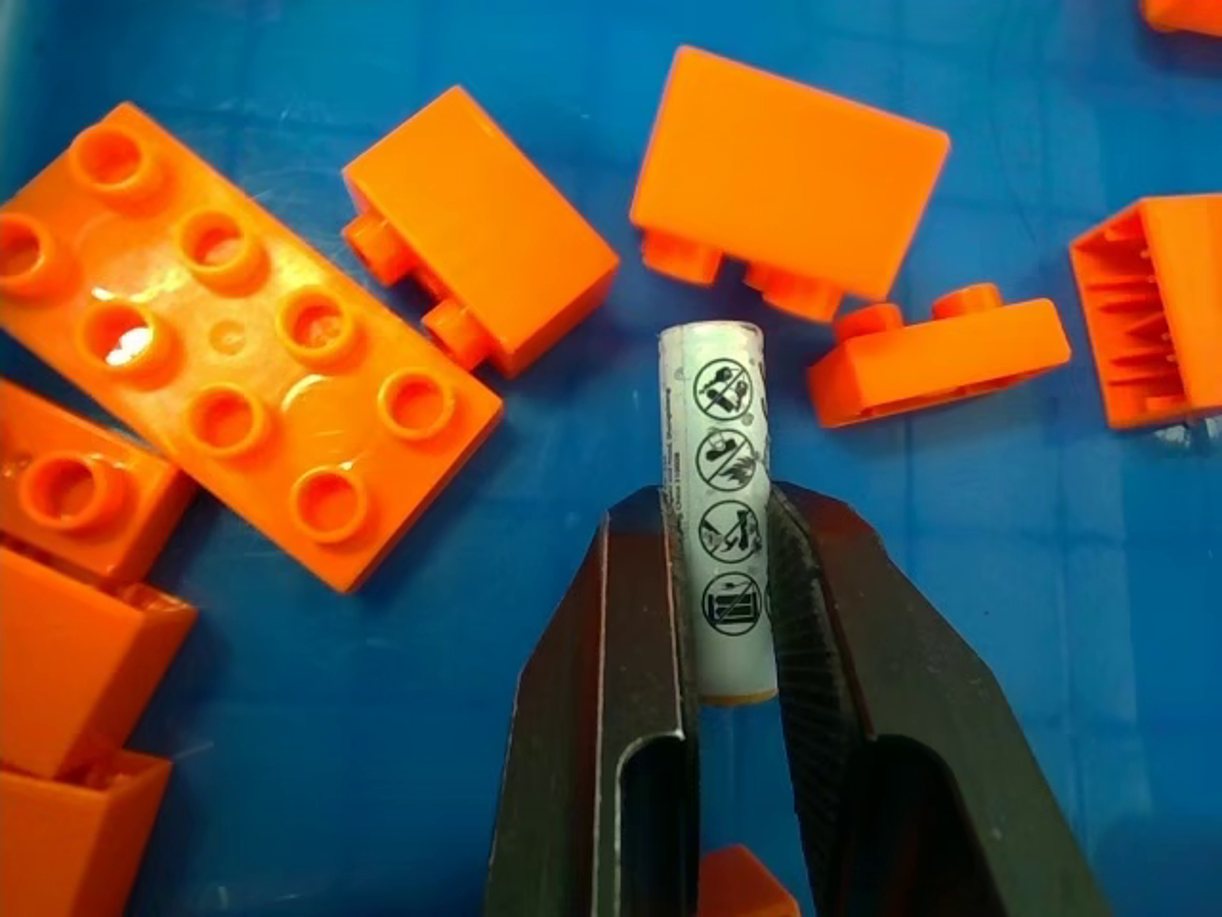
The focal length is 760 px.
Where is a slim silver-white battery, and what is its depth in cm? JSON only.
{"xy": [715, 402], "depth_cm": 9.8}
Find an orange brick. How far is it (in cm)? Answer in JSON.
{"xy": [149, 281], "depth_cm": 9.1}
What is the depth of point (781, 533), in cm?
8.8
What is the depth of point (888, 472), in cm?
11.7
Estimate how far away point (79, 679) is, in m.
0.080
